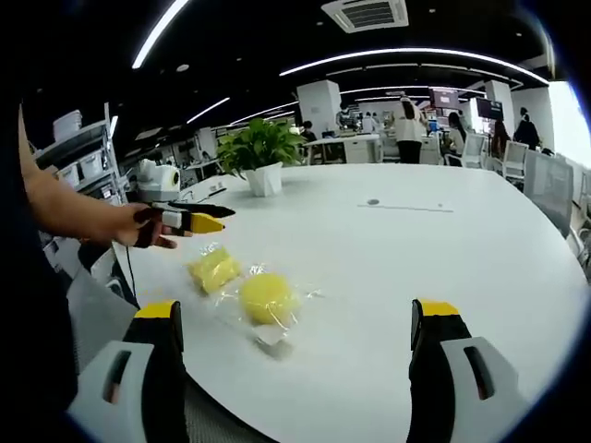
### In this picture, how far from the camera is the white pot? Use a full sentence. Write 'missing' for anything that's not in the picture.
Looking through the camera, the white pot is about 774 mm away.

